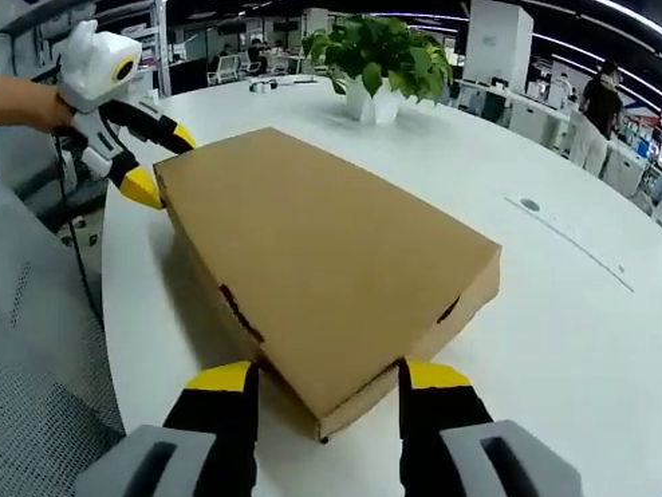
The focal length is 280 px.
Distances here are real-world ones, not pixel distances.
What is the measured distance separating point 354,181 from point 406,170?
10.99 inches

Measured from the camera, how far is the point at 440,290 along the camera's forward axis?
5.13 inches

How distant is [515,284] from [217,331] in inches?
11.76

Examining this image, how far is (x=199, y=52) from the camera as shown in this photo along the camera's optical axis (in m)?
4.76

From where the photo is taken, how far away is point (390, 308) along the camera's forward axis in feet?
0.40

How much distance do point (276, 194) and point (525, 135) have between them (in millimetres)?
3130

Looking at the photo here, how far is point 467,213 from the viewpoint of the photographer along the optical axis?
361mm

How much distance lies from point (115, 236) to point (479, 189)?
1.824ft

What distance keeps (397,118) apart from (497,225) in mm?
519

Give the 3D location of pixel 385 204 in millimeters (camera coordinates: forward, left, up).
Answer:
(185, -36, 30)

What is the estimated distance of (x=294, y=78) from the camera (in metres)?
1.36

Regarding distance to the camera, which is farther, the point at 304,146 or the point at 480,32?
the point at 480,32

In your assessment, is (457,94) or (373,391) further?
(457,94)

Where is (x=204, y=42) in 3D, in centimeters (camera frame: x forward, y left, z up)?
(466.4, 286.6, 467.8)

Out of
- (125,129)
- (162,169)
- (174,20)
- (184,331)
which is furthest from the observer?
(174,20)

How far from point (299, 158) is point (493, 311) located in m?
0.23

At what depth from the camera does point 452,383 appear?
84 millimetres

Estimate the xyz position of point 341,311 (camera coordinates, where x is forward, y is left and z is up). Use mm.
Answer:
(122, -4, -28)

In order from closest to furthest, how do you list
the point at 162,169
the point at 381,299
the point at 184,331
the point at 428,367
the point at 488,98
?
the point at 428,367 < the point at 381,299 < the point at 184,331 < the point at 162,169 < the point at 488,98

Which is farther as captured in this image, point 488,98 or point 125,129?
point 488,98

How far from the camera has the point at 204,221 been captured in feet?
0.56

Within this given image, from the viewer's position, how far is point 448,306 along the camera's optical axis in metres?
0.12

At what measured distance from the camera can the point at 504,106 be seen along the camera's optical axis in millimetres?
3378
